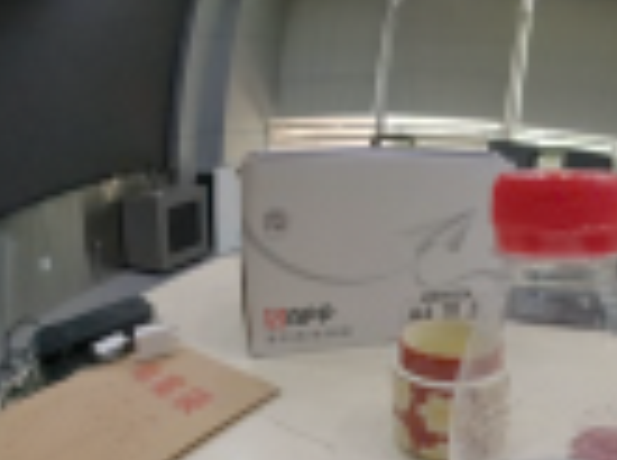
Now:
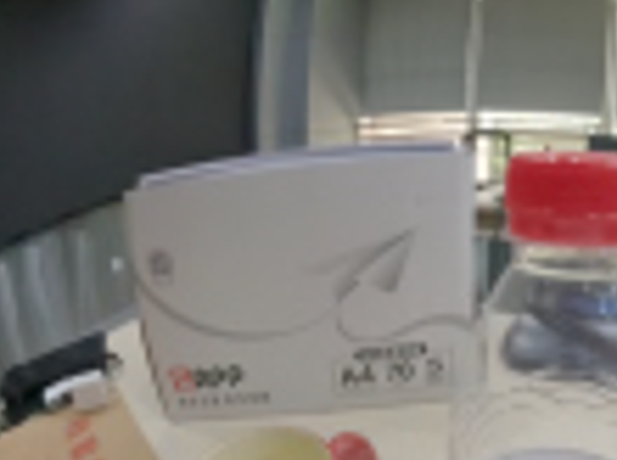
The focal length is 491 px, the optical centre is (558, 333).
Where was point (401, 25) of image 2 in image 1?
[318, 28]
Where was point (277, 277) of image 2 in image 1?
[375, 236]
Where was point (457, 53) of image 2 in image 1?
[369, 57]
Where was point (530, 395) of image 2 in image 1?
moved
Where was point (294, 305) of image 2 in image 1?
[384, 258]
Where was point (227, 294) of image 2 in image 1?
[332, 247]
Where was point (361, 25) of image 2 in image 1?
[280, 26]
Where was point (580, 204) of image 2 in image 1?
moved
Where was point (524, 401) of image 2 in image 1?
moved
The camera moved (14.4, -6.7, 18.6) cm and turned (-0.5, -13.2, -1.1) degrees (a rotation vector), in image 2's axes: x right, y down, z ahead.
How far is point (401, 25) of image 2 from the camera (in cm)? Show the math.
In image 1: (318, 28)
Lens distortion: too large to triangulate
Depth by eye ≈ 419.6 cm
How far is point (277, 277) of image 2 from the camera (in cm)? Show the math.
In image 1: (375, 236)
Lens distortion: too large to triangulate
Depth by eye ≈ 33.8 cm
